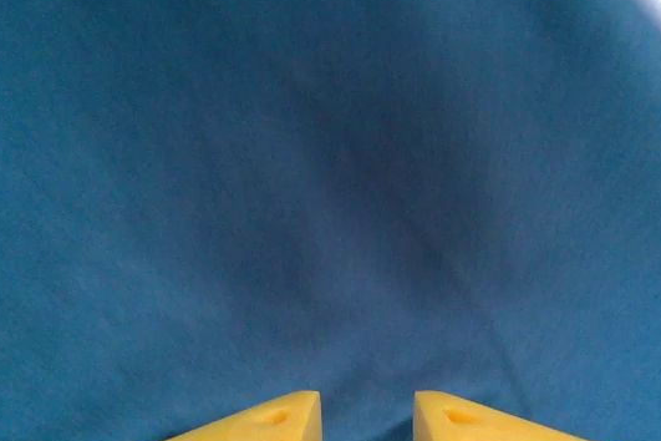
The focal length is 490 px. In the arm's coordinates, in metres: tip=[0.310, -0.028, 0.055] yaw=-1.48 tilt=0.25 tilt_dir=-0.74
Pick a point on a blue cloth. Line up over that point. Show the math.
Blue cloth: at (359, 167)
Going straight down, the gripper lands at: (340, 328)
Gap right in the picture ≈ 0.006 m
Gap up in the picture ≈ 0.043 m
Picture right, in the arm's axes = (cos(yaw), sin(yaw)) = (cos(-1.48), sin(-1.48)) = (0.091, -0.996)
Picture up, in the arm's axes = (-sin(yaw), cos(yaw)) = (0.996, 0.091)
Move = gap right · picture right + gap up · picture up = 0.006 · (0.091, -0.996) + 0.043 · (0.996, 0.091) = (0.043, -0.002) m
New position = tip + move = (0.310, -0.028) + (0.043, -0.002) = (0.353, -0.030) m
Length of the move = √(0.043² + (-0.002)²) = 0.043 m
Lined up before the move (within 0.02 m)? 0.043 ≥ 0.02, so no
